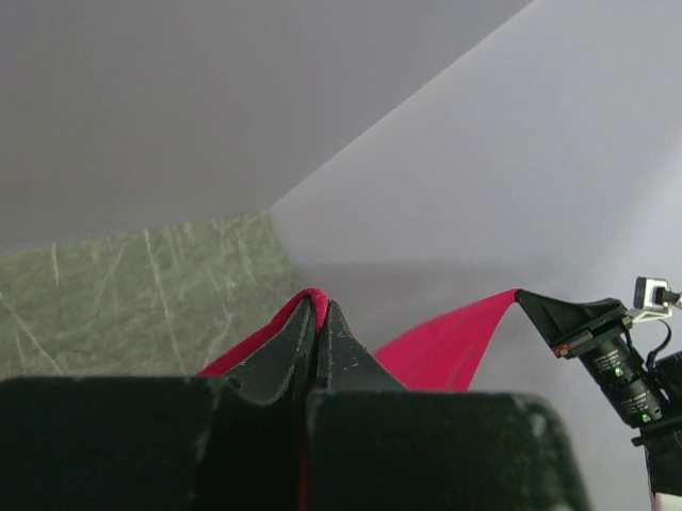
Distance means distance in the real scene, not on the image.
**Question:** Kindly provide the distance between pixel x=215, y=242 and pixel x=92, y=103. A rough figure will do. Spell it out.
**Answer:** eighteen inches

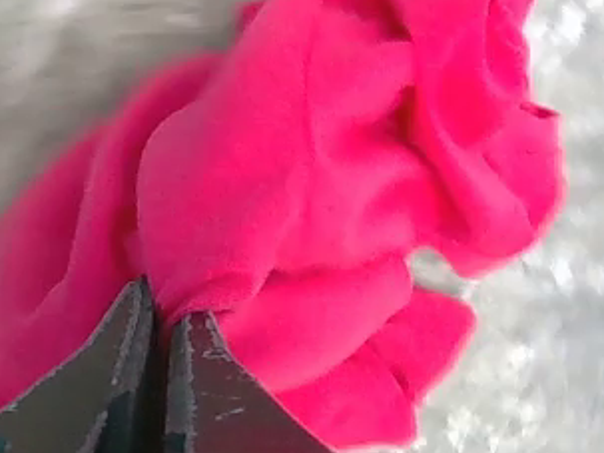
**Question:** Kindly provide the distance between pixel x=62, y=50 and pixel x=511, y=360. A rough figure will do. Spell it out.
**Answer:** twelve inches

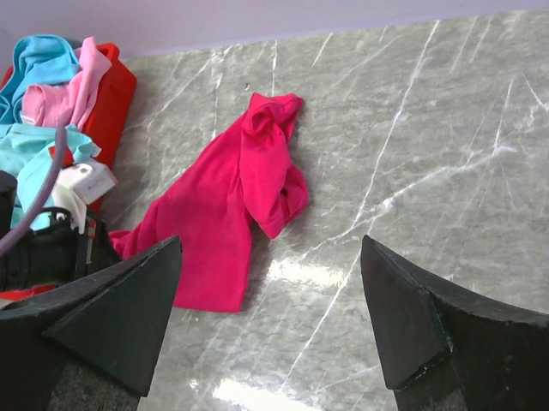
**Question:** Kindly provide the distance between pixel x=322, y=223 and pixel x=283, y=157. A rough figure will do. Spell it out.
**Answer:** four inches

